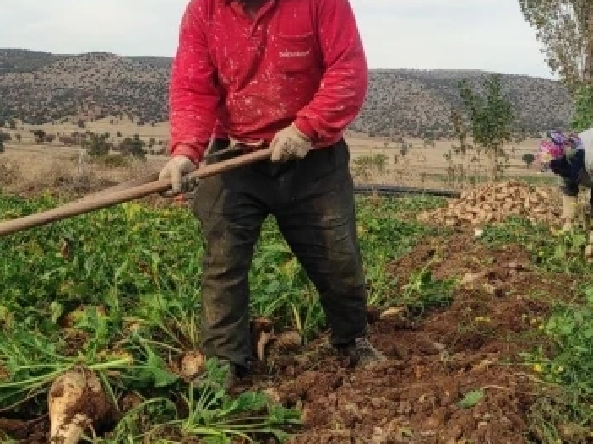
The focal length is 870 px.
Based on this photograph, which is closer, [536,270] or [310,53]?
[310,53]

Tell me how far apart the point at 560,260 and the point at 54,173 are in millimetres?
17365

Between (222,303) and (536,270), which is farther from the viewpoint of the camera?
(536,270)

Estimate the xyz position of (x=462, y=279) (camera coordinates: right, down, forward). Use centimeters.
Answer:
(112, 39, 597)

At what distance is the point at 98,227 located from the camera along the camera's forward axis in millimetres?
7258

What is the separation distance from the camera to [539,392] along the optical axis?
340 centimetres

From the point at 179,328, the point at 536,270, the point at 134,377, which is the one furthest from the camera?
the point at 536,270

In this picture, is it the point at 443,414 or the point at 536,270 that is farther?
the point at 536,270

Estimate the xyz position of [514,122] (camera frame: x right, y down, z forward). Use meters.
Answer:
(4.44, -2.04, 17.99)

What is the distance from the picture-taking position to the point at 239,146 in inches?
150

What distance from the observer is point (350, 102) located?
11.7 feet

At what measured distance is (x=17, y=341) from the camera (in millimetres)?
3501

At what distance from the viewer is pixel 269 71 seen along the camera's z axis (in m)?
3.67

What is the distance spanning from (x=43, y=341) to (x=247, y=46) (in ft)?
4.86

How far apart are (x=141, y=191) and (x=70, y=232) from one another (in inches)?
136

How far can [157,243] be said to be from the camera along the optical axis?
6270 millimetres

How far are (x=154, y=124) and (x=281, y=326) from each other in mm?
70255

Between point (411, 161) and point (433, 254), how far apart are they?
43246 millimetres

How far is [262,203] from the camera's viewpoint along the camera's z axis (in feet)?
12.6

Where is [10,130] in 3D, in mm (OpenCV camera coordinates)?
(-21367, -6825, 63903)

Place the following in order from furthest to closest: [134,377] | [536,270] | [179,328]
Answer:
[536,270] → [179,328] → [134,377]

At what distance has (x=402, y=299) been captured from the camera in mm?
5006

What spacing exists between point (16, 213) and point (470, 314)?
6396 millimetres
